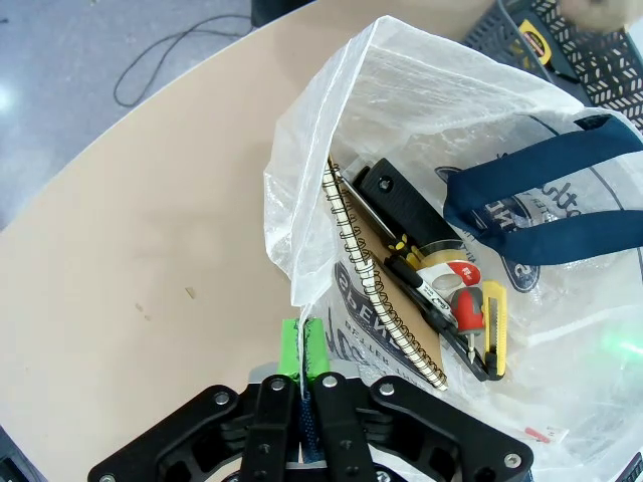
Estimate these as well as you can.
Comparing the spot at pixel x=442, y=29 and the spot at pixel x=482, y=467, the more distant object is the spot at pixel x=442, y=29.
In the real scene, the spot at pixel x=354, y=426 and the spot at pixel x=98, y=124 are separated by 1.36 meters, point to point.
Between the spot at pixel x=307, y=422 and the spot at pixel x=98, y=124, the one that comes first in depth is the spot at pixel x=307, y=422.
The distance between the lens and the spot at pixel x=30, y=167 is 1.04 meters.
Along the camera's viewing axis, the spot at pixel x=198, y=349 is 0.34 meters out.
